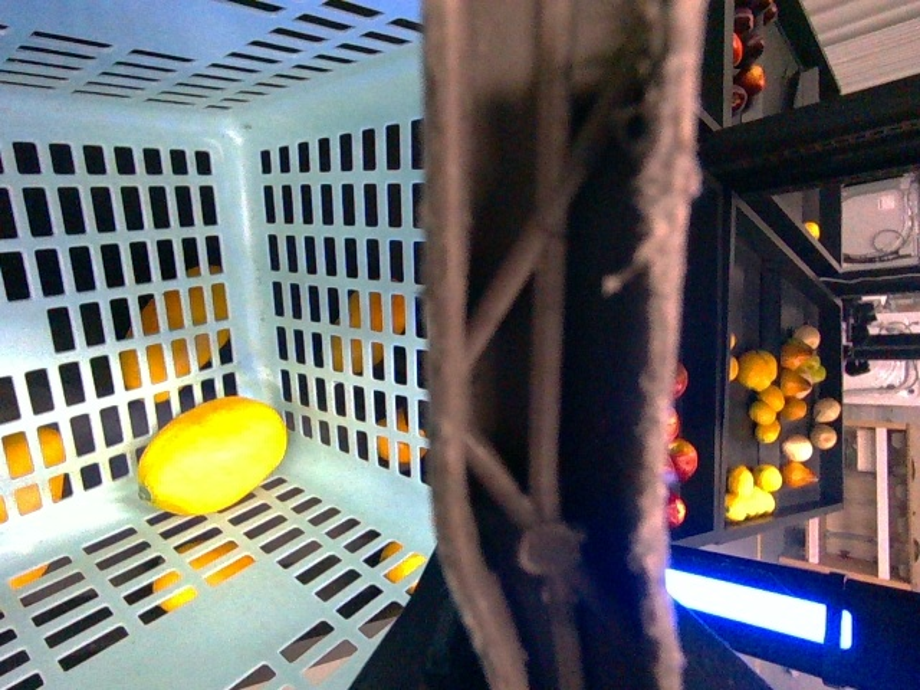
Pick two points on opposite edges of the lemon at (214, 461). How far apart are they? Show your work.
Actual size ≈ 5.7 cm
Edge pixels: (179, 414), (242, 498)
Size in the image = √((242 − 179)² + (498 − 414)²) = 105 px
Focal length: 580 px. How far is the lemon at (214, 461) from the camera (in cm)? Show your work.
Distance = focal length × actual size ÷ size in the image = 580 × 5.7 ÷ 105 = 31.5 cm
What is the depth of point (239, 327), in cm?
34.4
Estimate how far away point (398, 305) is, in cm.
28.8
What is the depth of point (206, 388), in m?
0.34
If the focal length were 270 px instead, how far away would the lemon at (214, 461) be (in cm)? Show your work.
Distance = focal length × actual size ÷ size in the image = 270 × 5.7 ÷ 105 = 14.7 cm
